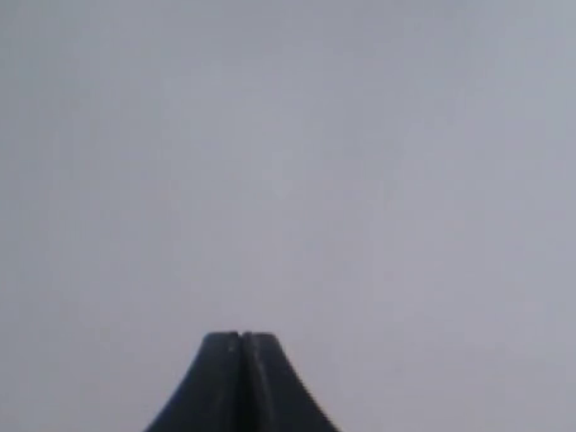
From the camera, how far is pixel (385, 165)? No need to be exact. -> 26 inches
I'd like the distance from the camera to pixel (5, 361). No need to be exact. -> 27 inches
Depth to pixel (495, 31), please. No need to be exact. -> 26 inches
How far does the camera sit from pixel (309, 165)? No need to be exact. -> 26 inches
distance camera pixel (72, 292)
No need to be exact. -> 26 inches
